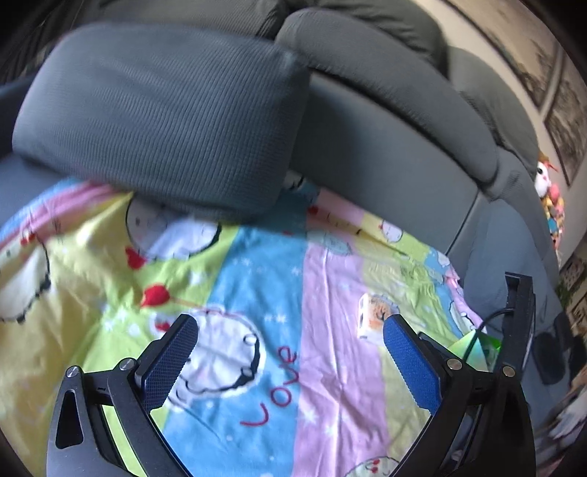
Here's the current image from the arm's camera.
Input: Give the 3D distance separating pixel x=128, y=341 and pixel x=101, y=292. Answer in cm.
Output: Approx. 6.9 centimetres
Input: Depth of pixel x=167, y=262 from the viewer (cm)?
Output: Approx. 25.9 centimetres
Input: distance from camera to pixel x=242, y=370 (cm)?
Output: Approx. 19.5 centimetres
